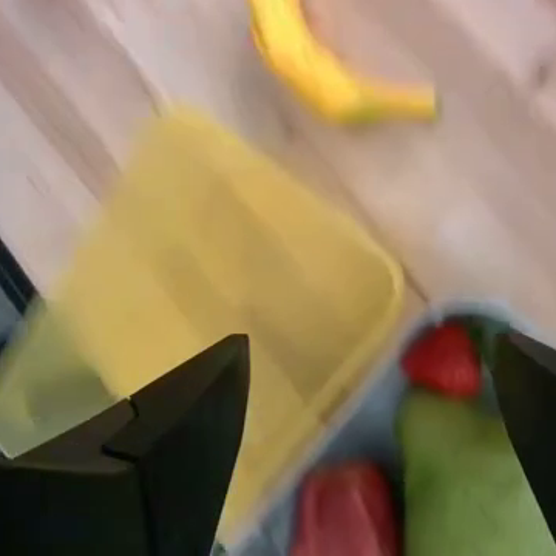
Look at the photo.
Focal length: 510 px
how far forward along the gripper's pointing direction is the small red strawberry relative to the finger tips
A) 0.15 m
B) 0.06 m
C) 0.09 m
C
